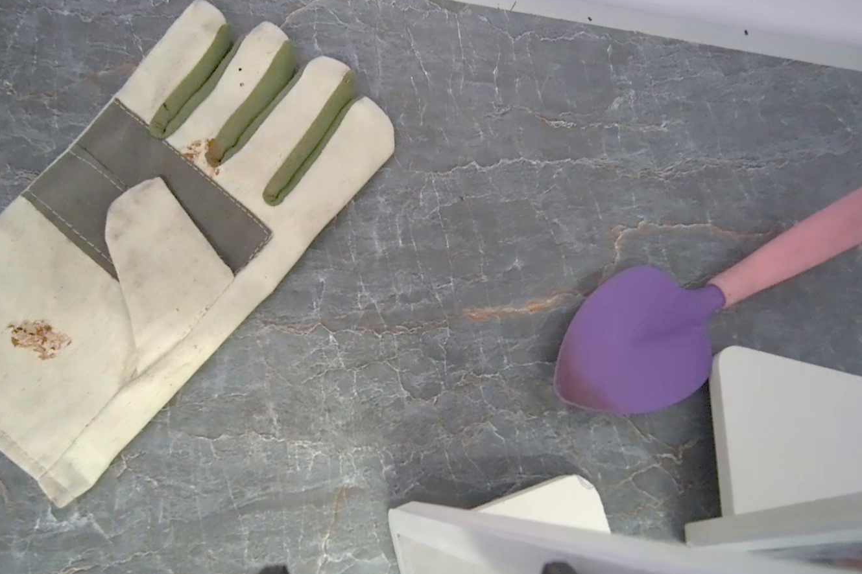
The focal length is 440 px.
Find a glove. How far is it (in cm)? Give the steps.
Position in the image: (65, 326)
Endpoints: (61, 156), (240, 322)
Span in pixels = √((240 - 61)² + (322 - 156)²) = 244 px
Actual span ≈ 13.5 cm
Depth = focal length × actual span / span in pixels = 440 × 13.5 / 244 = 24.3 cm
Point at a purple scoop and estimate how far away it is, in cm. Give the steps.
Position in the image: (635, 351)
Endpoints: (623, 414), (654, 268)
Span in pixels = √((654 - 623)² + (414 - 268)²) = 149 px
Actual span ≈ 8.2 cm
Depth = focal length × actual span / span in pixels = 440 × 8.2 / 149 = 24.2 cm
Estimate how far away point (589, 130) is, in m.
0.273
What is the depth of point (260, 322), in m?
0.237
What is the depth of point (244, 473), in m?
0.222
